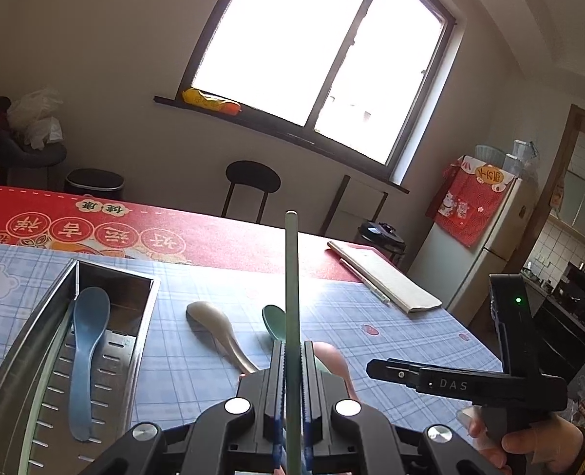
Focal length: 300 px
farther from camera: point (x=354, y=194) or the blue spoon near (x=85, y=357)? Point (x=354, y=194)
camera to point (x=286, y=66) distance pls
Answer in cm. Around 132.1 centimeters
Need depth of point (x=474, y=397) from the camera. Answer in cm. Around 15.5 centimeters
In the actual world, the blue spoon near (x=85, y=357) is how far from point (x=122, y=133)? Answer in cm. Around 109.8 centimeters
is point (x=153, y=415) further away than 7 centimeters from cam Yes
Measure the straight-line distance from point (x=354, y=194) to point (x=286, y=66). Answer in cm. Around 80.2 centimeters
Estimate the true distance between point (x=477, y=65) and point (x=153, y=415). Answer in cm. Around 247.0 centimeters
